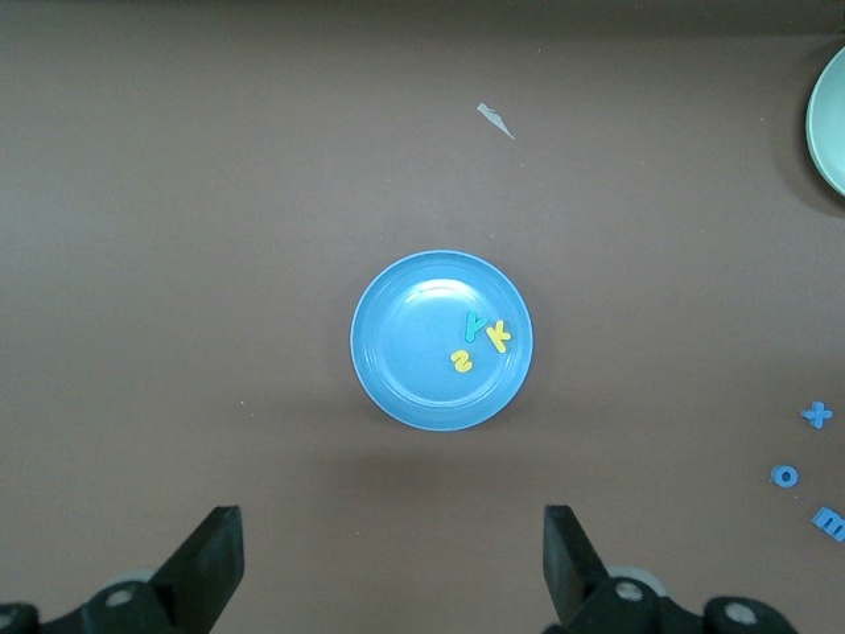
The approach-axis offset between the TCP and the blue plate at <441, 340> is 41.2 centimetres.
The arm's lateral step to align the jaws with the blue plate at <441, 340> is 2.6 centimetres right.
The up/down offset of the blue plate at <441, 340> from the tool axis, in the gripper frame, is 0.7 centimetres up.
